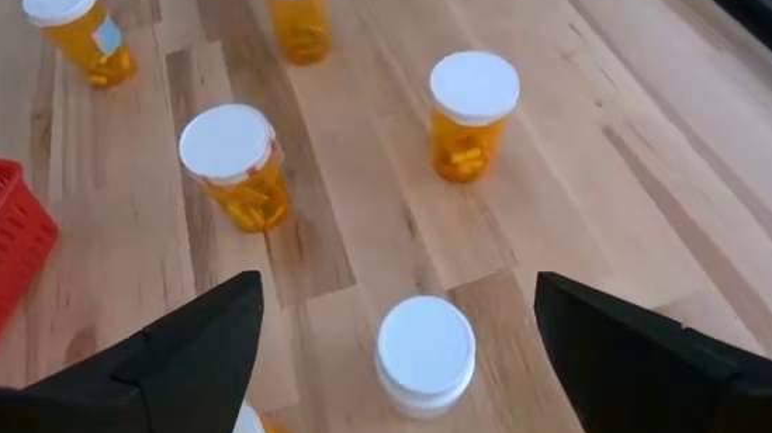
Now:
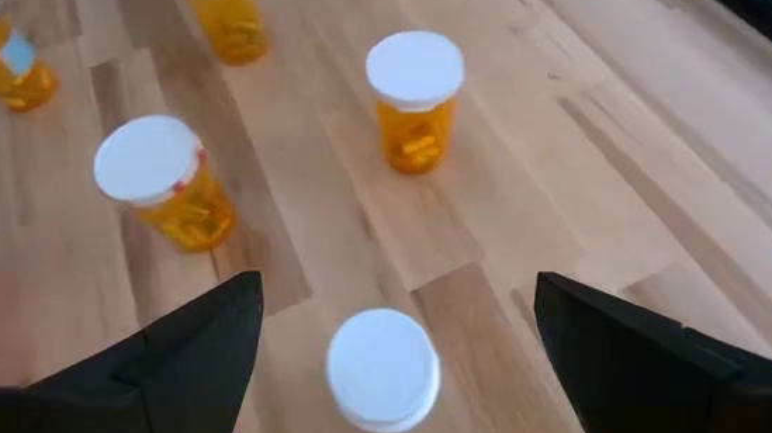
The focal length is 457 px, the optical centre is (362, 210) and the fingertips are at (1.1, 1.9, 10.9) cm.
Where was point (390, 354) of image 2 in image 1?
[435, 336]
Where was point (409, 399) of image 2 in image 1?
[450, 377]
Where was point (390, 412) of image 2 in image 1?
[432, 385]
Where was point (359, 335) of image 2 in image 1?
[408, 317]
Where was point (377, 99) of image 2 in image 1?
[436, 110]
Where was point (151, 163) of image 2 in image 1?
[229, 147]
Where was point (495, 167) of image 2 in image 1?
[535, 184]
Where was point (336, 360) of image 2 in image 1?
[386, 337]
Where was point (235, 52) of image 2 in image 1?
[301, 53]
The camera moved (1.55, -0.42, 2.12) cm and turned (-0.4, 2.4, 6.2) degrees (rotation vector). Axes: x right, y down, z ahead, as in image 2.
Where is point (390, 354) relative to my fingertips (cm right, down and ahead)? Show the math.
In image 1: (435, 336)
Lens distortion: small
Without the rotation = (435, 336) rotated by (0.4, -2.4, -6.2) degrees = (428, 324)
Shift in x = 428 - 390 = 38 px
Pixels from centre = 428 - 362 = 66 px
Depth = (focal length · move right - pixels from centre · move ahead) / shift = (457 · 1.55 - 66 · 2.12) / 38 = (708.35 - 139.92) / 38 = 568.43 / 38 = 15.0 cm
Right of the camera = (x - centre x) · depth / focal length = (390 - 362) · 15.0 / 457 = 0.9 cm
Down from the camera = (y - centre y) · depth / focal length = (354 - 210) · 15.0 / 457 = 4.7 cm
Offset = (right, down, depth) - fingertips = (0.9, 4.7, 15.0) - (1.1, 1.9, 10.9) = (-0.2, 2.8, 4.1) cm
Between the fingers? no
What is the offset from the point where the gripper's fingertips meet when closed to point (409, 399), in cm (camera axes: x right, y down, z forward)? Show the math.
In image 1: (450, 377)
Lens distortion: small
Without the rotation = (450, 377) rotated by (0.4, -2.4, -6.2) degrees = (447, 363)
Shift in x = 447 - 409 = 38 px
Pixels from centre = 447 - 362 = 85 px
Depth = (focal length · move right - pixels from centre · move ahead) / shift = (457 · 1.55 - 85 · 2.12) / 38 = (708.35 - 180.2) / 38 = 528.15 / 38 = 13.9 cm
Right of the camera = (x - centre x) · depth / focal length = (409 - 362) · 13.9 / 457 = 1.4 cm
Down from the camera = (y - centre y) · depth / focal length = (399 - 210) · 13.9 / 457 = 5.7 cm
Offset = (right, down, depth) - fingertips = (1.4, 5.7, 13.9) - (1.1, 1.9, 10.9) = (0.3, 3.8, 3.0) cm
Between the fingers? no
